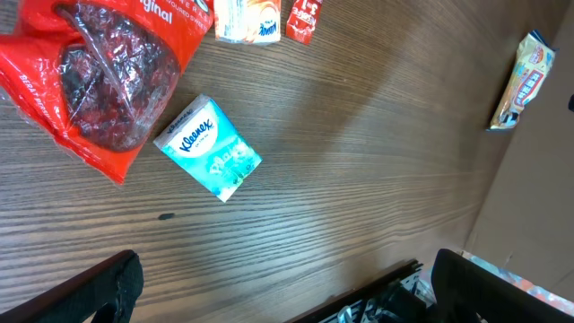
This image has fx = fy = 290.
Question: Someone sees this photo directly on a screen. Which half, left or right, should they look at to find the part of the red bag seen at [96, 54]?
Answer: left

Question: In a horizontally flipped copy of this image, which side of the teal tissue pack would the red packet seen at [303, 17] be on, right or left?
Answer: left

Question: To nudge the teal tissue pack with the gripper, which way should the gripper head, right or left, from the camera's view?
Answer: left

